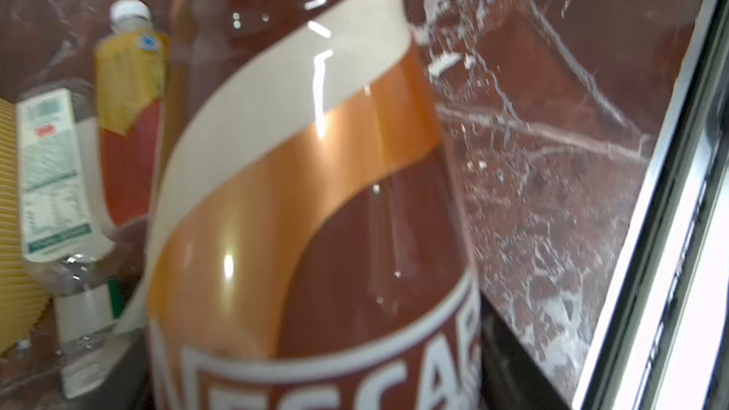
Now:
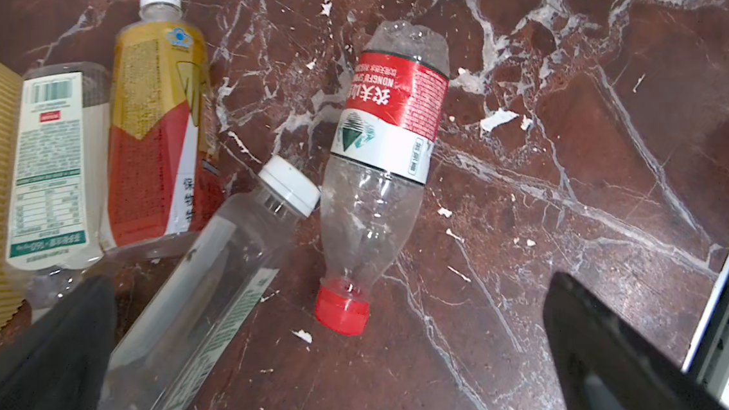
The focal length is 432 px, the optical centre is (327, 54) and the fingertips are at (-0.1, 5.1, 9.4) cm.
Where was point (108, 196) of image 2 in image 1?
[103, 188]
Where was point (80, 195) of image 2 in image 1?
[81, 193]
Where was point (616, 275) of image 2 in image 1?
[560, 178]
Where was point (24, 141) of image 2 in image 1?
[25, 155]
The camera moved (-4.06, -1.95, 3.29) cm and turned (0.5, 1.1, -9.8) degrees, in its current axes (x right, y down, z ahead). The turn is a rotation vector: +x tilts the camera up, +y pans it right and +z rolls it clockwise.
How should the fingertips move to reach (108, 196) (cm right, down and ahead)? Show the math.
Match in image 1: (103, 188)
Lens distortion: small
With the camera's turn undone = (103, 188) rotated by (-0.5, -1.1, 9.8) degrees = (72, 152)
Disparity in y = 152 - 196 = -44 px
Pixels from centre = 152 - 54 = 98 px
Depth = (focal length * move down - pixels from centre * move ahead) / disparity = (432 * (-1.95) - 98 * 3.29) / (-44) = (-842.4 - 322.42) / (-44) = -1164.82 / (-44) = 26.5 cm
Right of the camera ≈ -13.5 cm
Down from the camera ≈ 8.2 cm
From the fingertips = (right, down, depth) - fingertips = (-13.5, 8.2, 26.5) - (-0.1, 5.1, 9.4) = (-13.4, 3.1, 17.1) cm
Would closing now pinch that exact spot? no
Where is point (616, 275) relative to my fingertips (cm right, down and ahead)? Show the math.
Match in image 1: (560, 178)
Lens distortion: small
With the camera's turn undone = (560, 178) rotated by (-0.5, -1.1, 9.8) degrees = (526, 218)
Disparity in x = 526 - 616 = -90 px
Pixels from centre = 526 - 327 = 199 px
Depth = (focal length * move right - pixels from centre * move ahead) / disparity = (432 * (-4.06) - 199 * 3.29) / (-90) = (-1753.92 - 654.71) / (-90) = -2408.63 / (-90) = 26.8 cm
Right of the camera ≈ 18.0 cm
Down from the camera ≈ 12.8 cm
From the fingertips = (right, down, depth) - fingertips = (18.0, 12.8, 26.8) - (-0.1, 5.1, 9.4) = (18.1, 7.7, 17.4) cm
Would closing now pinch that exact spot? no
